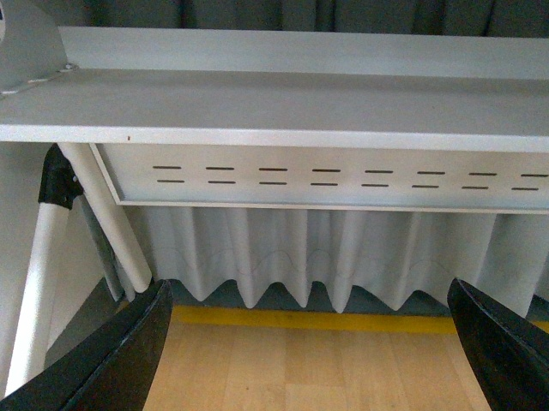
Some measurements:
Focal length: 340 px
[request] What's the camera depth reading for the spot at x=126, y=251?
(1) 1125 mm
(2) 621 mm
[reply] 2
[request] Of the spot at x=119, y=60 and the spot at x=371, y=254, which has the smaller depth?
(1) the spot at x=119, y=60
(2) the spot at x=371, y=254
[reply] 1
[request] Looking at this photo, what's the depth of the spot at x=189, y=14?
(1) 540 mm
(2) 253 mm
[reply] 1
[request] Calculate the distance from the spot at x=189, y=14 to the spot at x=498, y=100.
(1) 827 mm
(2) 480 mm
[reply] 2
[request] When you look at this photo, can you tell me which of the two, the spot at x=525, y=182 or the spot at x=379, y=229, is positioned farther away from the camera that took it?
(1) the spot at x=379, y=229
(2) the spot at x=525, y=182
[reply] 1
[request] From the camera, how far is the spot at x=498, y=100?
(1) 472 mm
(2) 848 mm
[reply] 1
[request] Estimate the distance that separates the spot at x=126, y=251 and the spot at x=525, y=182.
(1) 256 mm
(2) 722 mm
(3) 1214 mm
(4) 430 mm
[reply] 2
